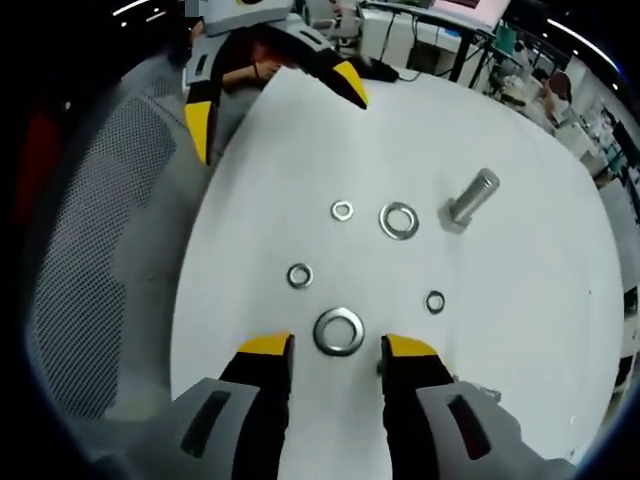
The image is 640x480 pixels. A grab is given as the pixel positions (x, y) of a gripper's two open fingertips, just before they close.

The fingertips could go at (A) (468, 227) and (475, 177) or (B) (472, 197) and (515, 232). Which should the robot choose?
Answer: A

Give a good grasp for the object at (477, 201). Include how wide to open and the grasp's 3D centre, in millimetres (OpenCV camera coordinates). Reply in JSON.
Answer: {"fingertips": [[452, 178], [489, 221]], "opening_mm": 47, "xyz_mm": [117, -36, 140]}

